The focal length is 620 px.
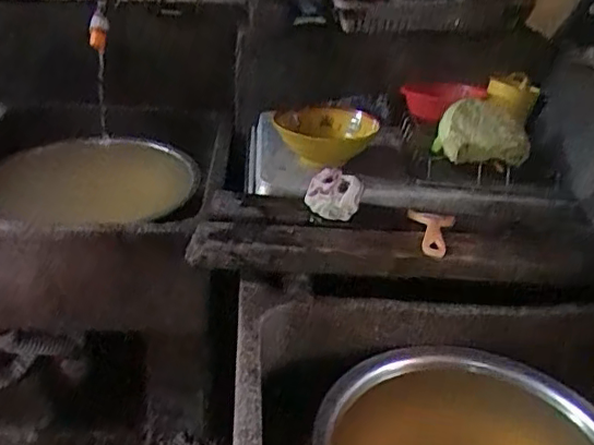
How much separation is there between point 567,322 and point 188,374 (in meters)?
0.691

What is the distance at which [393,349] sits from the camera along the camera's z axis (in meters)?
0.796

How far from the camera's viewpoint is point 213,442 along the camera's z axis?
1.210 meters

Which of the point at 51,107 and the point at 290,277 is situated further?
the point at 51,107

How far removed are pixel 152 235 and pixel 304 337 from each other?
305mm

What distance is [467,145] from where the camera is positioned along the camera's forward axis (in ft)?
3.204

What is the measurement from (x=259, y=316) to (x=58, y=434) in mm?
742

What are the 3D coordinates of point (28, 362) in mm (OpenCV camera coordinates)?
(-533, 279, 1238)

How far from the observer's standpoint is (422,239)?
810 mm

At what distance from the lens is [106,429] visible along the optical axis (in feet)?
4.032

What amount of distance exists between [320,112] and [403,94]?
0.263m

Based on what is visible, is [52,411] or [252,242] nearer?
[252,242]

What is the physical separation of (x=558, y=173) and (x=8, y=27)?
1.213 meters

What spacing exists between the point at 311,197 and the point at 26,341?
0.705m

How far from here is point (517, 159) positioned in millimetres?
1017

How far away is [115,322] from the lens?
102.3 centimetres

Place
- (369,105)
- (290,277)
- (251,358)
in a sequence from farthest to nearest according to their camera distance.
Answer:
(369,105)
(290,277)
(251,358)

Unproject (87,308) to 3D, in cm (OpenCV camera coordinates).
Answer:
(-34.1, 14.0, 101.7)

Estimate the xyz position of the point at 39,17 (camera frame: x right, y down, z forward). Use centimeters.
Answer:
(-58.1, -46.3, 140.8)

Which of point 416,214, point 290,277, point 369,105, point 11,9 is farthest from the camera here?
point 11,9

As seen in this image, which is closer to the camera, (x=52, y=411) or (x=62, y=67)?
(x=52, y=411)

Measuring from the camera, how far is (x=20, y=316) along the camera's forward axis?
3.339ft

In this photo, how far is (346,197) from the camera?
32.95 inches
